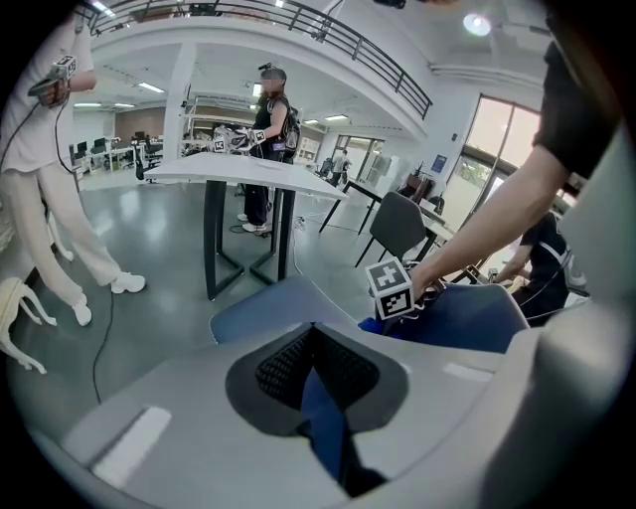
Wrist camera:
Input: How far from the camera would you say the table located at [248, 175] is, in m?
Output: Maybe 0.421m.
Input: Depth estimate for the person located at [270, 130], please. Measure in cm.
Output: Maybe 92.6cm.
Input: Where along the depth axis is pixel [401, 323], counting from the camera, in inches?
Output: It's about 11.4in away.
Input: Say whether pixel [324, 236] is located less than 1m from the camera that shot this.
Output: nope
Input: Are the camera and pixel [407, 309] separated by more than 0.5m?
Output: nope
